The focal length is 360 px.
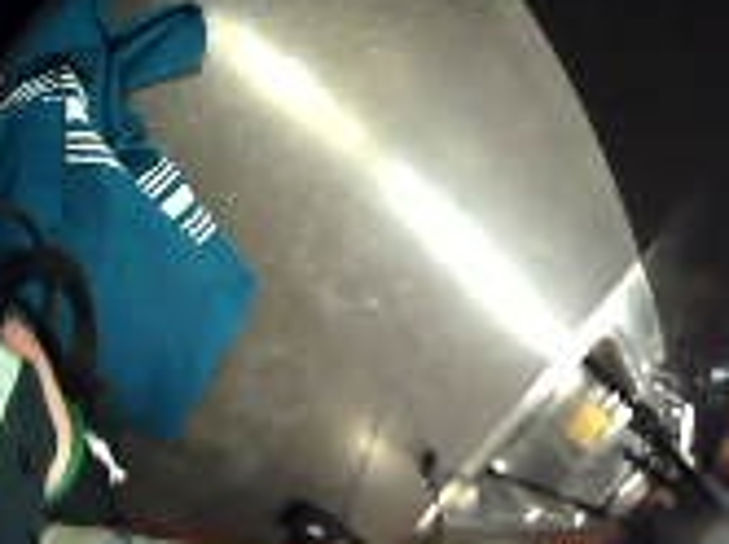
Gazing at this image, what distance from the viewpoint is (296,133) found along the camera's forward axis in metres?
0.251

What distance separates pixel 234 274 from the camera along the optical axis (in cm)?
24.9

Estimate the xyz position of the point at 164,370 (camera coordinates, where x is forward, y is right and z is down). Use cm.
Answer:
(25.2, -15.9, 6.3)

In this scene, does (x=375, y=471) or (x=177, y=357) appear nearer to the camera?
(x=177, y=357)

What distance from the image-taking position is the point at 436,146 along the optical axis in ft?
0.903

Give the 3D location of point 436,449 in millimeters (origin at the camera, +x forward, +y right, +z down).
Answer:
(381, 80, 207)

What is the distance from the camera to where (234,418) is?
302mm

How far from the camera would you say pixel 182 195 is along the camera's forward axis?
23.2 cm

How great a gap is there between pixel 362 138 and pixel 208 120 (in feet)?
0.366

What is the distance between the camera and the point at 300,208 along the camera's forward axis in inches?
10.57

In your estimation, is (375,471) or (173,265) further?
(375,471)

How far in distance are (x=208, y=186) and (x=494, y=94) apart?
0.743 feet

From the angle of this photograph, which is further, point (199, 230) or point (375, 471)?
point (375, 471)

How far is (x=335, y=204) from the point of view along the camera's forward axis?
0.274 m

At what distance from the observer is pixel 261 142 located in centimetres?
24.7

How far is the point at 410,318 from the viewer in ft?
1.042

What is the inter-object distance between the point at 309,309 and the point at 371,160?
0.125 metres

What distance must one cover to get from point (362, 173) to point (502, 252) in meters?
0.150

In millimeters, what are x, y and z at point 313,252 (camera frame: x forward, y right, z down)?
(281, -39, -16)

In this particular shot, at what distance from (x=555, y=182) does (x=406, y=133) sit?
0.152 m

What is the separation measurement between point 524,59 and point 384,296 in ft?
0.802
